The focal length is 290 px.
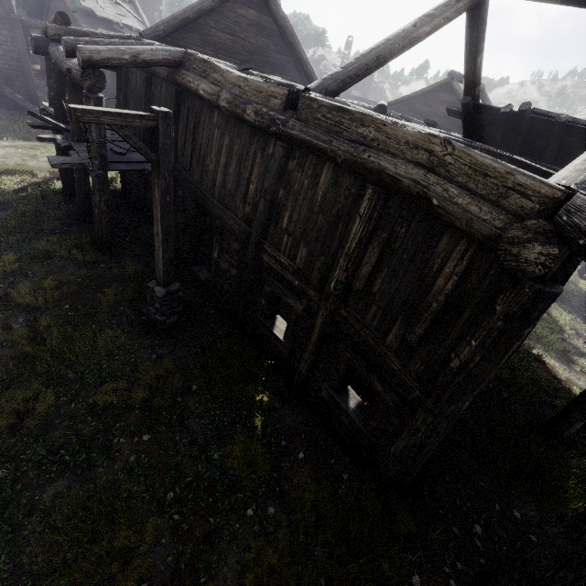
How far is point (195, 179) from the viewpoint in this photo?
27.9 feet

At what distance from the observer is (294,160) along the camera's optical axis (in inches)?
222

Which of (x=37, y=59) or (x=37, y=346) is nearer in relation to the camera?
(x=37, y=346)

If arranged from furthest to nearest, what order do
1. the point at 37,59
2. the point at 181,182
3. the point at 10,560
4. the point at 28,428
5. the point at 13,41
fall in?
1. the point at 37,59
2. the point at 13,41
3. the point at 181,182
4. the point at 28,428
5. the point at 10,560

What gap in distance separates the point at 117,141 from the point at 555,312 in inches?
1031

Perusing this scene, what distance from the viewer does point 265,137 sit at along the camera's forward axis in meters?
6.14

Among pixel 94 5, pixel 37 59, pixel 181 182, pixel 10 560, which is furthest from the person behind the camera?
pixel 37 59

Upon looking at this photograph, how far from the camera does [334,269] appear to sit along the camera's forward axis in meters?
5.24

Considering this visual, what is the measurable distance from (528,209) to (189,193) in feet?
27.6

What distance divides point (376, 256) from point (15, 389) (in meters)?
6.83

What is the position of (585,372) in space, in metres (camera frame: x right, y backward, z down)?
(15.05, -15.07, 4.07)

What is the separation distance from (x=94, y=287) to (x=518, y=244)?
30.5 ft

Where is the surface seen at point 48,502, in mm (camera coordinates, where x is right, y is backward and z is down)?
(-3500, -4188, 2990)

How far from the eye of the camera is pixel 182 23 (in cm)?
1083

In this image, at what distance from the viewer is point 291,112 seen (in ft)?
18.3

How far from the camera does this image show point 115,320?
23.7 feet

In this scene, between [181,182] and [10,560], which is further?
[181,182]

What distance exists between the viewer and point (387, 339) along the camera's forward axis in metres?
4.81

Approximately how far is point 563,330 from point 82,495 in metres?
24.6

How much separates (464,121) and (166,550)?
13.2 meters

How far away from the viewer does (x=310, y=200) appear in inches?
215

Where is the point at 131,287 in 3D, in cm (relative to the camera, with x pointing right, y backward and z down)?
(-446, -808, -16)
